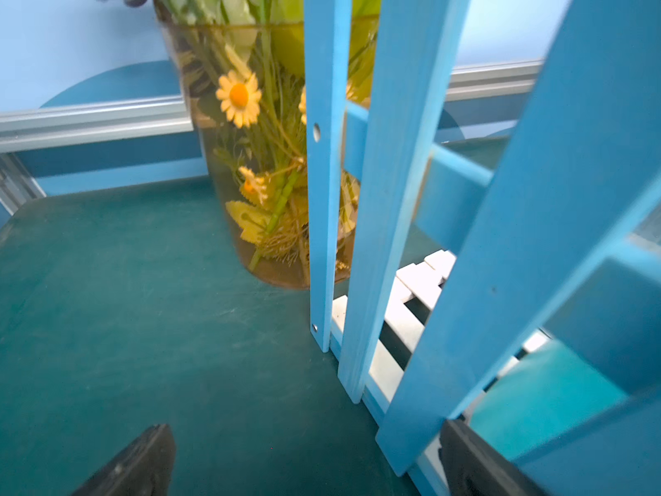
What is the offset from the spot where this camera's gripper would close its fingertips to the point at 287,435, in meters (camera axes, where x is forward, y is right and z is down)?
(0.060, -0.017, 0.046)

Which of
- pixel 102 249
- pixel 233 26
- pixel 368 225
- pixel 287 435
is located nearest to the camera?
pixel 368 225

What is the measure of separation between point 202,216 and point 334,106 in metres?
0.228

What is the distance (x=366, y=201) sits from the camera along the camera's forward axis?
93mm

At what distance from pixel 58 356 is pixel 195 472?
0.131 m

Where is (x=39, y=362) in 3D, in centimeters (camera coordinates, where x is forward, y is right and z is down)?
(17.3, -20.1, 7.4)

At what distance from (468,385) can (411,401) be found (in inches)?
1.32

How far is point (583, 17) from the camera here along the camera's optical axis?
4.4 centimetres

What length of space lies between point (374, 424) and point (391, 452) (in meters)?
0.019

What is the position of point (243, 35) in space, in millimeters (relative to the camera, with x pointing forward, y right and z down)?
(119, -38, -85)

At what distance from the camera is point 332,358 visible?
18.4 centimetres

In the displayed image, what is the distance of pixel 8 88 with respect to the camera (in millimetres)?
272

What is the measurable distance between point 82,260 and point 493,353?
0.315 m

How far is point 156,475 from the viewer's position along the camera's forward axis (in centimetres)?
7.5

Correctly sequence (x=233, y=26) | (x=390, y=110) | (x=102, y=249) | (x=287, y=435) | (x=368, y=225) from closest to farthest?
(x=390, y=110)
(x=368, y=225)
(x=233, y=26)
(x=287, y=435)
(x=102, y=249)

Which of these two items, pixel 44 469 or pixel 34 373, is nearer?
pixel 44 469

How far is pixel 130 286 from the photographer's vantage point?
21.9cm

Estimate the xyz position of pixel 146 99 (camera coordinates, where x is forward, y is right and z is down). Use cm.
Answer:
(28.8, -19.9, -14.9)

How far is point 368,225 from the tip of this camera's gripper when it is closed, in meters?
0.064

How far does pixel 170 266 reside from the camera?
23.4 centimetres

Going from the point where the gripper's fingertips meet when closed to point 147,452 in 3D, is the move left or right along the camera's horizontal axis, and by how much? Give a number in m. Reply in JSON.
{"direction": "left", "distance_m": 0.043}

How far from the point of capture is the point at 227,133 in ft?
0.487

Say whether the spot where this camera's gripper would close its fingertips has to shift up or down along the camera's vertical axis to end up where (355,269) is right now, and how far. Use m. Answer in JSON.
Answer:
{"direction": "up", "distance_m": 0.045}

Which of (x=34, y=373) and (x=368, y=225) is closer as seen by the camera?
(x=368, y=225)

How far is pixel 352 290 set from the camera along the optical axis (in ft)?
0.390

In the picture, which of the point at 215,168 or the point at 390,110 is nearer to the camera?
the point at 390,110

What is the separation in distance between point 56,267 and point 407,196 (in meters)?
0.311
